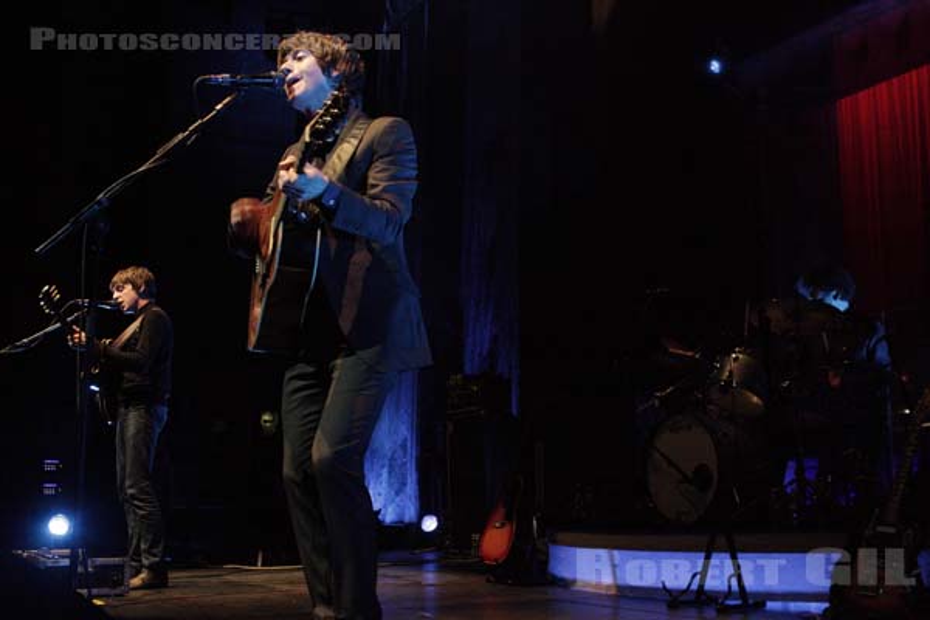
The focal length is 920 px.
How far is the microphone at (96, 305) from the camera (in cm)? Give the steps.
Edge pixels: (73, 302), (119, 306)
Physical span parallel to the image plane ≈ 24.2 cm
Span in pixels = √((119 − 73)² + (306 − 302)²) = 46 px
Distance = focal length × physical span ÷ span in pixels = 920 × 24.2 ÷ 46 = 484.0 cm
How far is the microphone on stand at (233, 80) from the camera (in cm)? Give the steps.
Edge pixels: (195, 80), (284, 79)
Physical span parallel to the image plane ≈ 33.7 cm
Span in pixels = √((284 − 195)² + (80 − 79)²) = 89 px
Distance = focal length × physical span ÷ span in pixels = 920 × 33.7 ÷ 89 = 348.4 cm
